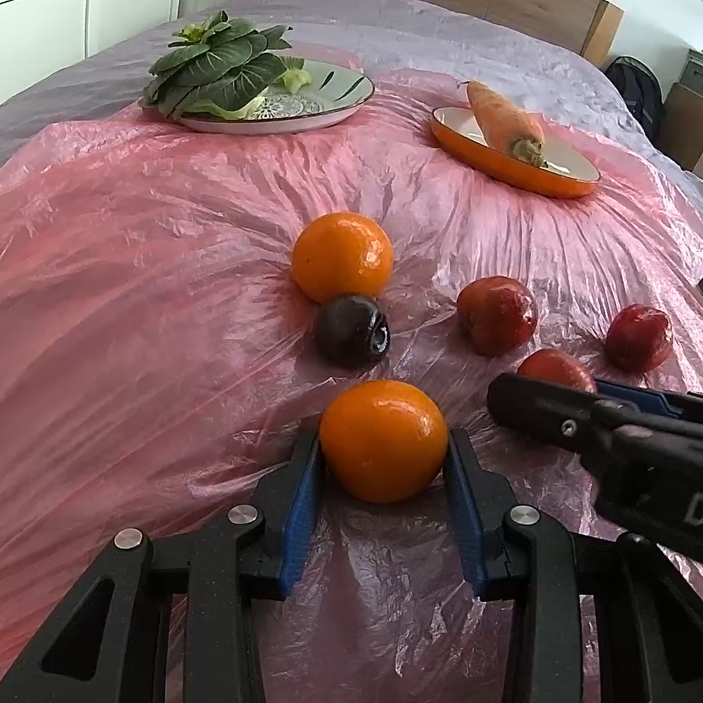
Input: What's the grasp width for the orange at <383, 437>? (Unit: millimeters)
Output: Close to 35 mm.
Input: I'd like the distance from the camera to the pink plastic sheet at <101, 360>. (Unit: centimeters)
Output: It's 10 cm away.
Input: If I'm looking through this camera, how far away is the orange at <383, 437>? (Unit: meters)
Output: Approximately 0.10 m.
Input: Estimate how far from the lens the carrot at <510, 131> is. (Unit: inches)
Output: About 11 in.
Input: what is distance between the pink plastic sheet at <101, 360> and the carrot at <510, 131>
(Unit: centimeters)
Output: I get 31 cm.
